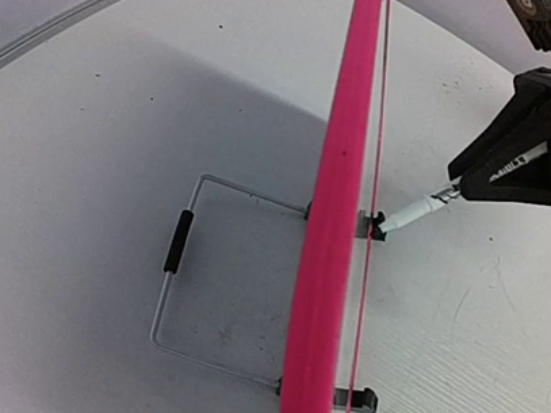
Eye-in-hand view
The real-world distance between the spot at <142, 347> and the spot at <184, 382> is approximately 40 mm.
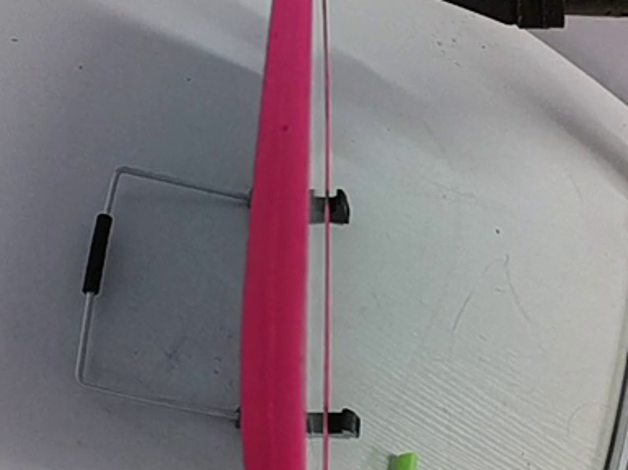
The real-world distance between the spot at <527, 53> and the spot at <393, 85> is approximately 239 mm.
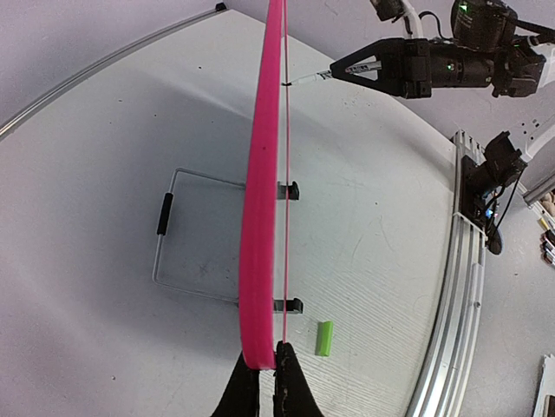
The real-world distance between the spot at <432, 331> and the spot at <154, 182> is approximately 445 mm.
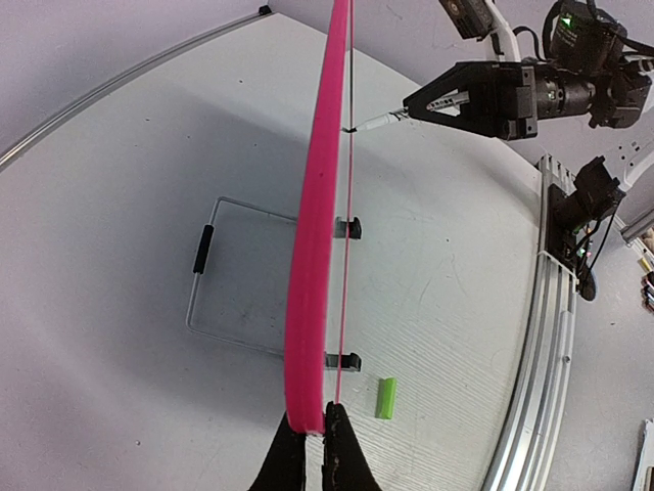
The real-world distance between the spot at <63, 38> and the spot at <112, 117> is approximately 150 mm.
